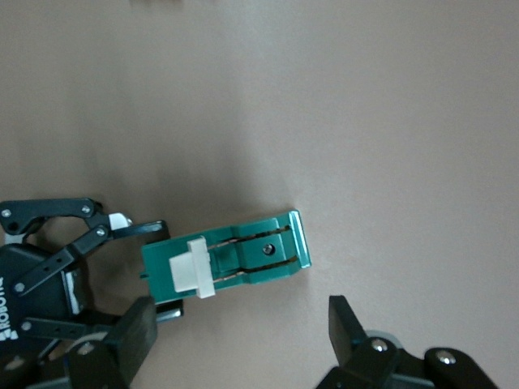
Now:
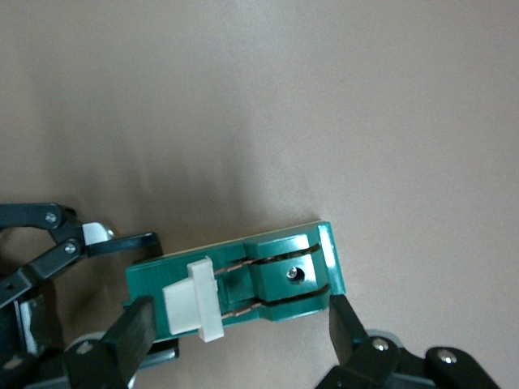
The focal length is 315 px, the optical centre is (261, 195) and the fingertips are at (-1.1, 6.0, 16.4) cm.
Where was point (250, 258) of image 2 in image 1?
[235, 237]
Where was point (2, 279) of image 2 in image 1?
[51, 255]
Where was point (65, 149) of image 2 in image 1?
[93, 155]
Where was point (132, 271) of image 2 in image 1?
[146, 249]
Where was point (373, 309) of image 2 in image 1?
[338, 281]
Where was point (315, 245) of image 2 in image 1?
[284, 226]
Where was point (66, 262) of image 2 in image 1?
[97, 242]
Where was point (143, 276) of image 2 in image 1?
[154, 252]
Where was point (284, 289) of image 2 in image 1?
[260, 260]
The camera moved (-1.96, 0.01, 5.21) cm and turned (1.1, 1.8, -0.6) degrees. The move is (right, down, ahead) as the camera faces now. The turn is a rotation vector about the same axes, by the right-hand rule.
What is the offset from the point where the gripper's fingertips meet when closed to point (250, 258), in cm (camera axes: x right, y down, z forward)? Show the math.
Same point in image 1: (235, 237)
Lens distortion: small
With the camera's turn undone = (235, 237) rotated by (-1.1, -1.8, 0.6) degrees = (224, 243)
Shift in x = 224 - 250 = -26 px
Pixels from centre = 224 - 261 = -37 px
Depth = (focal length * move right - pixels from centre * move ahead) / shift = (315 * (-1.96) - (-37) * 5.21) / (-26) = (-617.4 - (-192.77)) / (-26) = -424.63 / (-26) = 16.3 cm
Right of the camera = (x - centre x) * depth / focal length = (250 - 261) * 16.3 / 315 = -0.6 cm
Down from the camera = (y - centre y) * depth / focal length = (258 - 195) * 16.3 / 315 = 3.3 cm
From the fingertips = (right, down, depth) - fingertips = (-0.6, 3.3, 16.3) - (-1.1, 6.0, 16.4) = (0.5, -2.7, -0.1) cm
Would closing now pinch that exact spot? no
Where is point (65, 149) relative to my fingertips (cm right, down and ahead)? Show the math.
Same point in image 1: (93, 155)
Lens distortion: small
With the camera's turn undone = (93, 155) rotated by (-1.1, -1.8, 0.6) degrees = (81, 159)
Shift in x = 81 - 65 = 16 px
Pixels from centre = 81 - 261 = -180 px
Depth = (focal length * move right - pixels from centre * move ahead) / shift = (315 * (-1.96) - (-180) * 5.21) / 16 = (-617.4 - (-937.8)) / 16 = 320.4 / 16 = 20.0 cm
Right of the camera ≈ -12.6 cm
Down from the camera ≈ -3.0 cm
From the fingertips = (right, down, depth) - fingertips = (-12.6, -3.0, 20.0) - (-1.1, 6.0, 16.4) = (-11.5, -9.0, 3.6) cm
Would closing now pinch that exact spot? no
